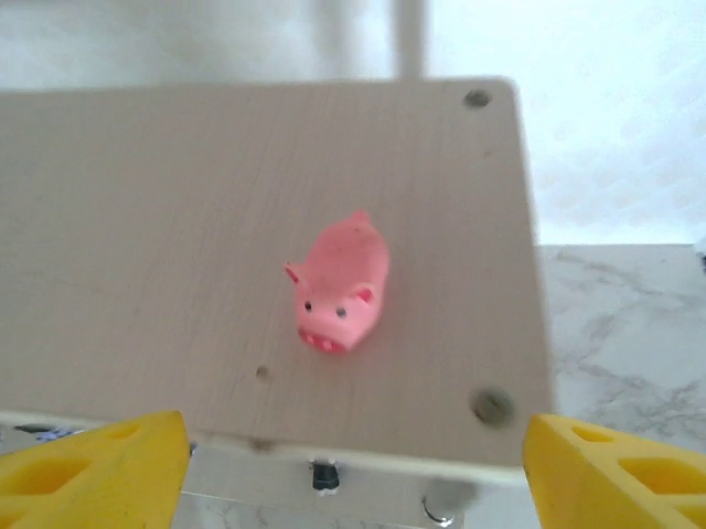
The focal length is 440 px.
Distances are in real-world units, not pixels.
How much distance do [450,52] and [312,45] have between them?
11.8 cm

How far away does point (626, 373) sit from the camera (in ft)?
1.57

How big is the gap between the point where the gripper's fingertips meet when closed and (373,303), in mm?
56

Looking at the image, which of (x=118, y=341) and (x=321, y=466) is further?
(x=321, y=466)

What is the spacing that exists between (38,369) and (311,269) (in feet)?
0.37

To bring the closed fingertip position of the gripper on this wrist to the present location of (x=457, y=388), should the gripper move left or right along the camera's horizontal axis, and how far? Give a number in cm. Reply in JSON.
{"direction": "right", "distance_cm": 3.4}

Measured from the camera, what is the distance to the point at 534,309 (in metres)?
0.15

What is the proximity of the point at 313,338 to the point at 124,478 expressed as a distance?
8.1cm

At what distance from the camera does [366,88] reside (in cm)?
23.8

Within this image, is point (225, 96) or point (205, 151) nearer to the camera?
point (205, 151)

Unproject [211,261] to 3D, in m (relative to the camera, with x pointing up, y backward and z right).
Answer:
(0.003, -0.183, -0.060)

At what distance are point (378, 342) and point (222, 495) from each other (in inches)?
12.89

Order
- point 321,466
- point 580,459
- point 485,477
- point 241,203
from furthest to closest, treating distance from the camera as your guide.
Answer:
point 321,466, point 241,203, point 485,477, point 580,459

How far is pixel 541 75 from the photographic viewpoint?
15.01 inches

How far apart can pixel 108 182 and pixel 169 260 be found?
0.07 m

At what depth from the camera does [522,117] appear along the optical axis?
0.42 meters

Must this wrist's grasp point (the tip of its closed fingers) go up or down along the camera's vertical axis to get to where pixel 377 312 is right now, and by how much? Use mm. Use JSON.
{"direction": "up", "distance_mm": 21}

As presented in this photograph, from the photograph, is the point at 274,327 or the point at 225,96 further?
the point at 225,96

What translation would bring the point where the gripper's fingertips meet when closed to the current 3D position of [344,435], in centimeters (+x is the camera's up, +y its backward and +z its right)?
(-1.7, -4.4, -0.3)

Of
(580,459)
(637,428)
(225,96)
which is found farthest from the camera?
(637,428)

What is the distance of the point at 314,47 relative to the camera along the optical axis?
37.3 cm

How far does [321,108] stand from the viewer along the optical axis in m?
0.23

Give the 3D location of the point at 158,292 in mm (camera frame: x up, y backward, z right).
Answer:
(-10, -177, -79)

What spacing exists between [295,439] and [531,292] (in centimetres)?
9.7

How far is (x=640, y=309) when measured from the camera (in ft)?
1.70

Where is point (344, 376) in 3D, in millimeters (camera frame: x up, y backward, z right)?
(-37, -148, -3)

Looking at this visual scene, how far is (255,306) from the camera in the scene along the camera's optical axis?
6.61 inches
